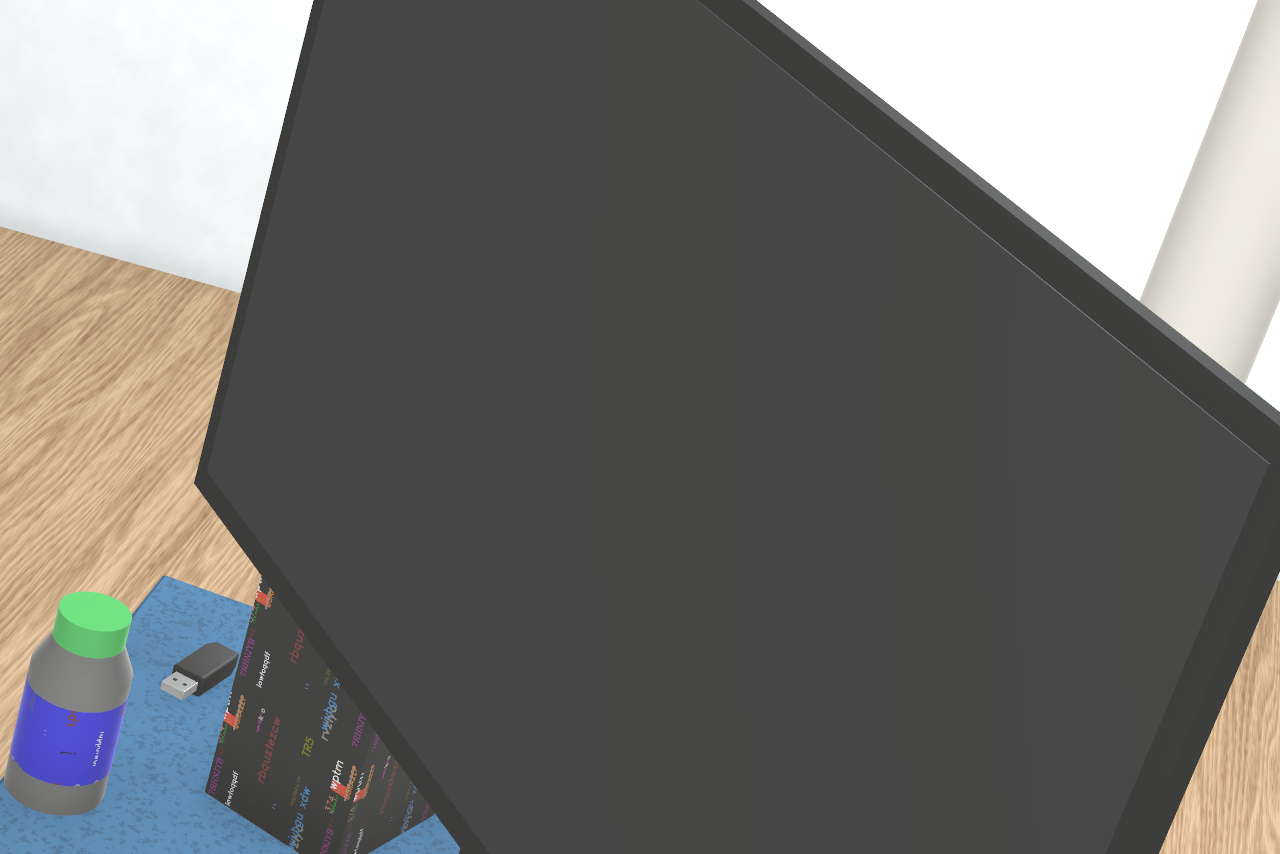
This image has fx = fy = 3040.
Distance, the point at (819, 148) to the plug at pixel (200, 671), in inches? 22.6 in.
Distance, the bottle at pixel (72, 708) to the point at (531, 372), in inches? 12.6 in.
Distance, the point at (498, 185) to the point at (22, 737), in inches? 14.3 in.
